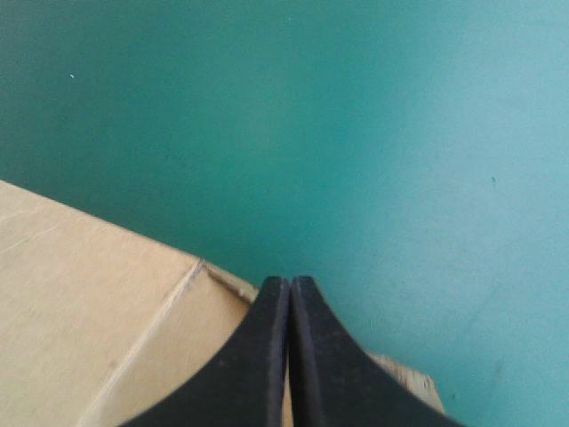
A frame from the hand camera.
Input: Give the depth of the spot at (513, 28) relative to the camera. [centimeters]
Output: roughly 42.3 cm
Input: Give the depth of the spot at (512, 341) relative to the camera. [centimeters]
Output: roughly 33.2 cm
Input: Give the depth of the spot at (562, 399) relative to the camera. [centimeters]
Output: roughly 30.9 cm
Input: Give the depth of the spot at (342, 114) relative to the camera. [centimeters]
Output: roughly 45.5 cm
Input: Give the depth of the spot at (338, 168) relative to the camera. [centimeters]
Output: roughly 43.5 cm
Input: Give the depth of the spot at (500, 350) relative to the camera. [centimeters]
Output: roughly 33.3 cm
